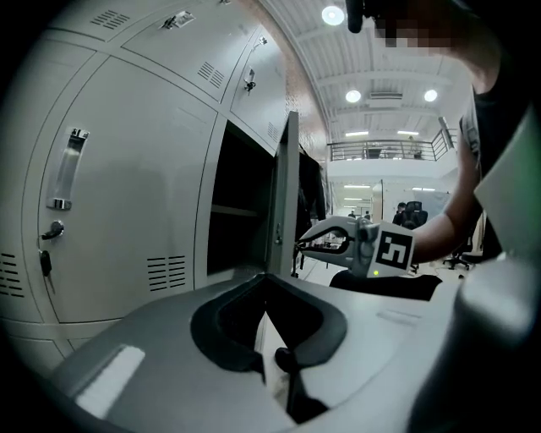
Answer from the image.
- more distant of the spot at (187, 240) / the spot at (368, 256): The spot at (187, 240)
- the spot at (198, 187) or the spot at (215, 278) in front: The spot at (198, 187)
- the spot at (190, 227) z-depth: 8.7 in
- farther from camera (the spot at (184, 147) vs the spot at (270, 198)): The spot at (270, 198)
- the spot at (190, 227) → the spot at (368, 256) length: 12.6 in
